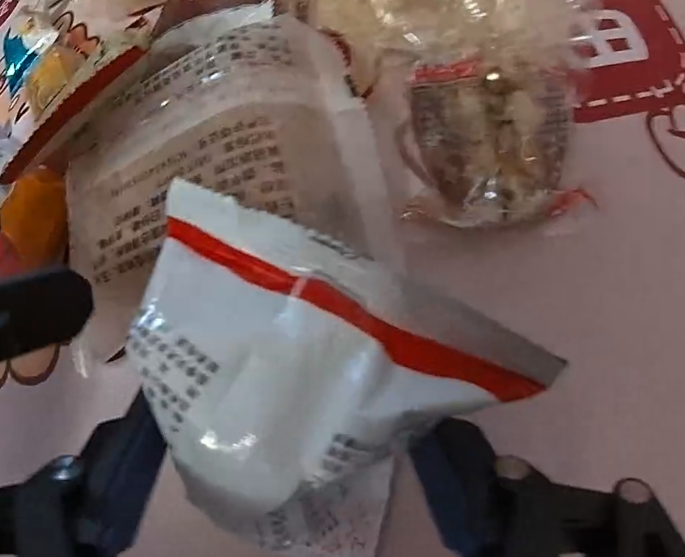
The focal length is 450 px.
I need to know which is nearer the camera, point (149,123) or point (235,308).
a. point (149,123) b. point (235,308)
b
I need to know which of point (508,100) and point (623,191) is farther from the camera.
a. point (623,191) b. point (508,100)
a
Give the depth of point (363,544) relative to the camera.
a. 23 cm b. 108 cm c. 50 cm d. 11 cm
d
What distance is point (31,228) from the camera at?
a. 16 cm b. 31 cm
a
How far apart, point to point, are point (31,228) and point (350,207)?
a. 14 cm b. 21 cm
a
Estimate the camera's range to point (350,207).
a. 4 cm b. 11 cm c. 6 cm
b
